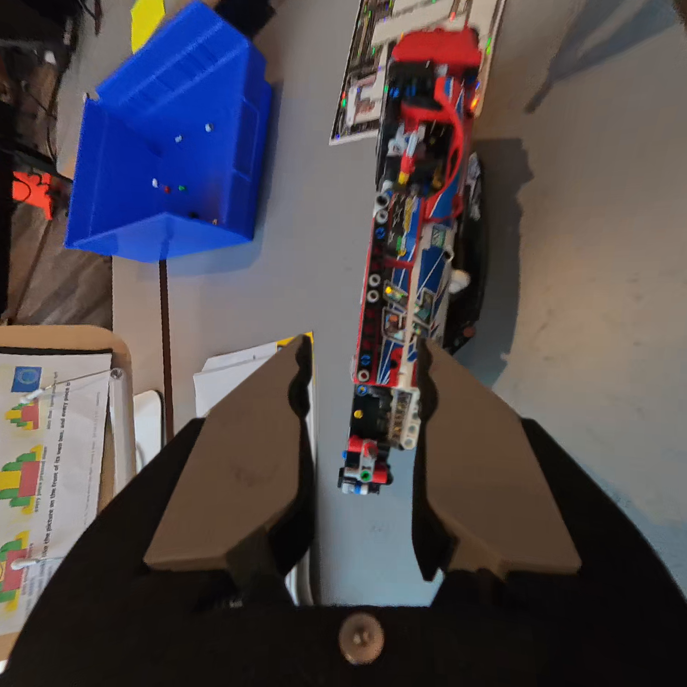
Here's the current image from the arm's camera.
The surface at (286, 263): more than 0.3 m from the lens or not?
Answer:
yep
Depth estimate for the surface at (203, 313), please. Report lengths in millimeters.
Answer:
Roughly 508 mm from the viewpoint.
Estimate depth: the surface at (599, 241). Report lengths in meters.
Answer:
Around 0.235 m.
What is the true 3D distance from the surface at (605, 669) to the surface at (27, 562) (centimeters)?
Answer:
Approximately 49.7 cm.
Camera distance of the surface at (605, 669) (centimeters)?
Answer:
Maybe 4.2 cm.
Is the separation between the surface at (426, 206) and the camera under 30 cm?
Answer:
yep
